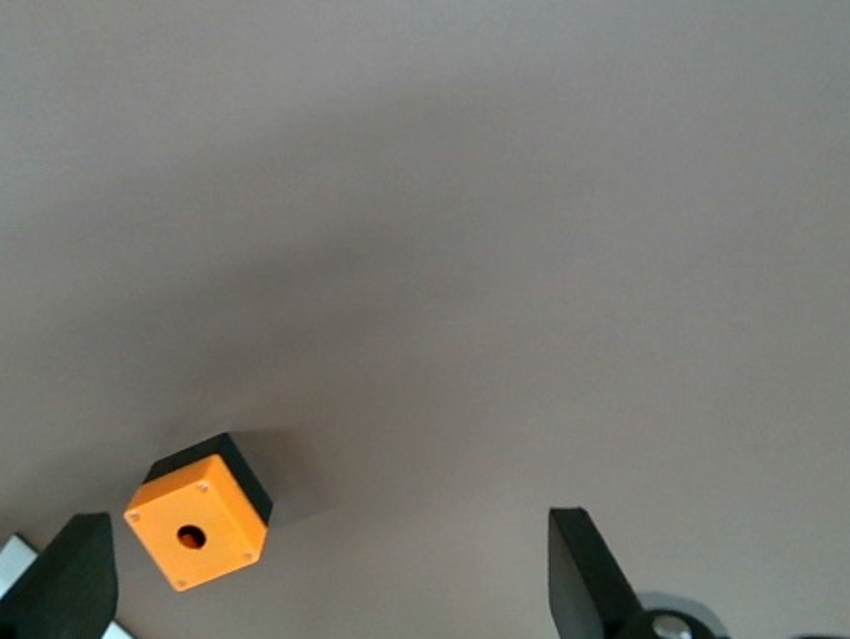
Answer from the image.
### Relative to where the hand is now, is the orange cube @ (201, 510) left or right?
Left

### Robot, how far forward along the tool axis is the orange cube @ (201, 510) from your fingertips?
Around 13.6 in

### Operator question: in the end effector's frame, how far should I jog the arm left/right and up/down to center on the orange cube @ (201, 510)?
4.5 in left and 6.4 in down

